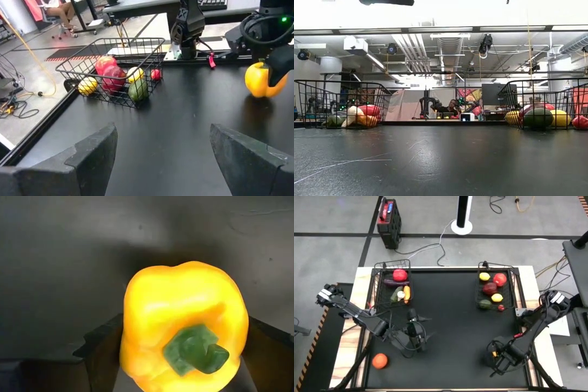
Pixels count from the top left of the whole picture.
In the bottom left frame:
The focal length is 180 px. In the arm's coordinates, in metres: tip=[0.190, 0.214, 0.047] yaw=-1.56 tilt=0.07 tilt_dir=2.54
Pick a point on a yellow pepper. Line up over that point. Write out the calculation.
Yellow pepper: at (182, 324)
Where the gripper would land: (185, 324)
Offset right in the picture ≈ -0.004 m
Offset up in the picture ≈ 0.014 m
Picture right, in the arm's axes = (cos(yaw), sin(yaw)) = (cos(-1.56), sin(-1.56)) = (0.011, -1.000)
Picture up, in the arm's axes = (-sin(yaw), cos(yaw)) = (1.000, 0.011)
Move = offset right × picture right + offset up × picture up = -0.004 × (0.011, -1.000) + 0.014 × (1.000, 0.011) = (0.014, 0.004) m
Goal = tip + move = (0.190, 0.214) + (0.014, 0.004) = (0.204, 0.218) m
Length of the move = √(0.014² + 0.004²) = 0.015 m
Lined up before the move (within 0.02 m)? 0.015 < 0.02, so yes
